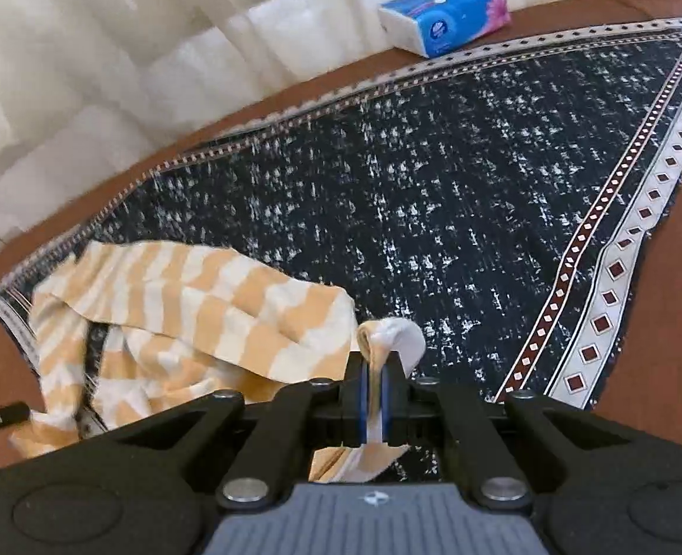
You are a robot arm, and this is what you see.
[request] What is the distance between the camera and the surface at (451, 371) (cm)? No need to be exact. Just the number.
[reply] 25
[request] how far is it the surface at (319, 35) to the cream curtain seen at (130, 22)
Use cm. No need to be exact. Just the number.
[reply] 24
[request] What's the z-distance of the blue tissue pack from the camera (cm)? No need to be exact. Just the number.
[reply] 41
[request] Point to a patterned cloth.
[reply] (453, 180)
[request] In this photo, does the surface at (170, 184) lie less than 100cm from the point the shot was taken from? Reply YES or NO.
[reply] YES
